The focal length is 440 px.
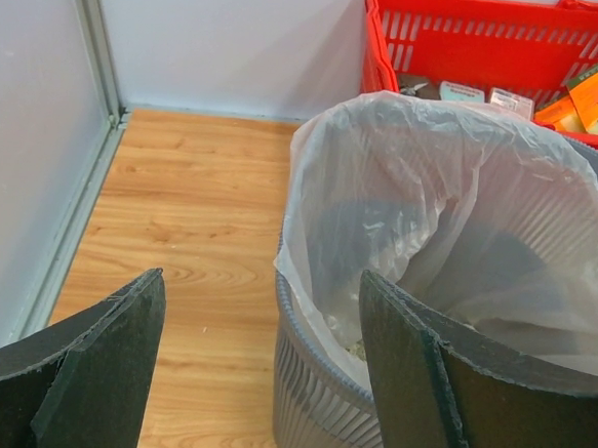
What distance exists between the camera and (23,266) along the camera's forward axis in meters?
0.53

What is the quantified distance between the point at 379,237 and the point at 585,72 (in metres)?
0.50

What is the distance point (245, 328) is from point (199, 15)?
47.3cm

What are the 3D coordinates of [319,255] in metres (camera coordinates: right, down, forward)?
(0.018, 0.029, 0.405)

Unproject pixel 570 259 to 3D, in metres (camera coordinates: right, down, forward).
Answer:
(0.203, 0.027, 0.345)

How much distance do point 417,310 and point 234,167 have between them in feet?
2.00

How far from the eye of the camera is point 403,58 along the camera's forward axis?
0.70m

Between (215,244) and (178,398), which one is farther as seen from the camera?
(215,244)

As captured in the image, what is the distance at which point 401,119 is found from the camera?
0.34 m

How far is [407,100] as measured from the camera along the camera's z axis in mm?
334

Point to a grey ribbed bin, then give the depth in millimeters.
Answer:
[335,396], 238 millimeters

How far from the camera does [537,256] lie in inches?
14.95

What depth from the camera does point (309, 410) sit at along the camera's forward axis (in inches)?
11.42

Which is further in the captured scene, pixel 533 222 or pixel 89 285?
pixel 89 285

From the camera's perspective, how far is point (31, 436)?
60 mm

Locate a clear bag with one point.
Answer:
(459,179)

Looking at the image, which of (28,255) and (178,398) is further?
(28,255)

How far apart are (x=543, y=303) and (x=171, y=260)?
16.31 inches

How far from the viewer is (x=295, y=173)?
282 millimetres
